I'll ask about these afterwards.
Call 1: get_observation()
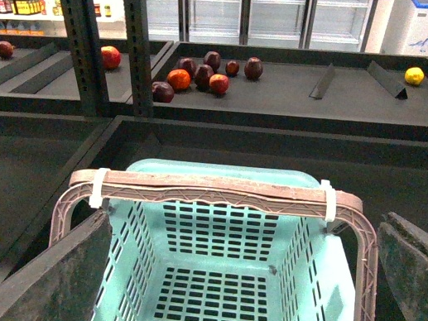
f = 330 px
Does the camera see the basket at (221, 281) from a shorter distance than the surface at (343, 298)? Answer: No
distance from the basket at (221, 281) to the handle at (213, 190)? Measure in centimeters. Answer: About 33.3 cm
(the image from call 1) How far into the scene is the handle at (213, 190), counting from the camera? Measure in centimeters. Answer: About 28.2 cm
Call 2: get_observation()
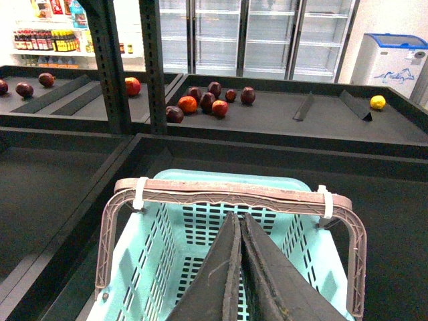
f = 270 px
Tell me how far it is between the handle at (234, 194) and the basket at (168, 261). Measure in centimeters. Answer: About 29.8 cm
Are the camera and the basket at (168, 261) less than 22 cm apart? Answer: No
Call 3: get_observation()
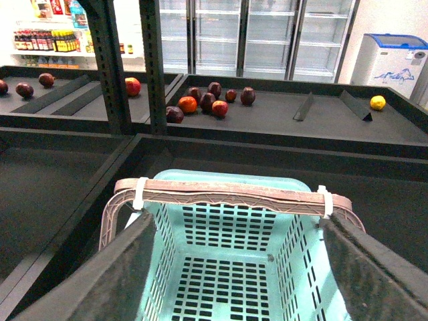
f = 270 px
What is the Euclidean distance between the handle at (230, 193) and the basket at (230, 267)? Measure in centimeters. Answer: About 33.4 cm
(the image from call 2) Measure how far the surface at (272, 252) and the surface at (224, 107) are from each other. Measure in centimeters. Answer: About 116.2 cm
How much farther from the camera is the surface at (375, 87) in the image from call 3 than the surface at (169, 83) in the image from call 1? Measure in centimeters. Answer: 19.4 cm
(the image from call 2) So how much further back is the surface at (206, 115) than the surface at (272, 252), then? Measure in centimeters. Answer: About 116.9 cm
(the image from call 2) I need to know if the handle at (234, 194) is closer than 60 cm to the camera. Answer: Yes
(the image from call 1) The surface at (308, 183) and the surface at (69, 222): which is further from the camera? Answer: The surface at (308, 183)
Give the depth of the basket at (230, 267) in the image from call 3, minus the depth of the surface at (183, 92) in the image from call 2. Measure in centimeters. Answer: -88.0 cm
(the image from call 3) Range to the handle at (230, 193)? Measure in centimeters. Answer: About 27.9 cm
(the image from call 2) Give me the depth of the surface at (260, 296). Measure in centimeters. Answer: About 6.7 cm
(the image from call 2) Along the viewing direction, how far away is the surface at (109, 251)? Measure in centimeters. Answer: About 28.7 cm
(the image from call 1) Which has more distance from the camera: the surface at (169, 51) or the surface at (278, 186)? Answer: The surface at (169, 51)
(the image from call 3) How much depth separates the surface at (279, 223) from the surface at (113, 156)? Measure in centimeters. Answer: About 26.4 cm
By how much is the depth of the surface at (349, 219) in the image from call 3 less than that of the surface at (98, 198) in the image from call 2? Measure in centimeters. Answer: 36.7 cm
